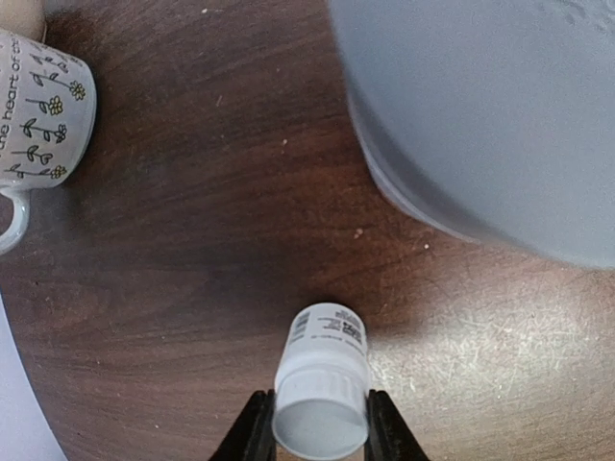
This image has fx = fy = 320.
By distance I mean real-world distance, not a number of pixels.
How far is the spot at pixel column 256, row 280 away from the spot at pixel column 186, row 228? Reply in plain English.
I'd say 0.043m.
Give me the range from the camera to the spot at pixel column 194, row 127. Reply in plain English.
Roughly 0.142m from the viewpoint.
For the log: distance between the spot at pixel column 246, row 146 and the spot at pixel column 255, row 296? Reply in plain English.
That's roughly 0.068m.
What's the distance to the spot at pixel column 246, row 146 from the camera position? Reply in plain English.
Somewhere near 0.138m.
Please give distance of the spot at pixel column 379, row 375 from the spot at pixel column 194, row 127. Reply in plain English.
They're about 0.145m apart.
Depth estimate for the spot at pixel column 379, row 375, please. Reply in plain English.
0.138m, roughly.
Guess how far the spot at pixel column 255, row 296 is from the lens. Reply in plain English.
It's about 0.145m away.
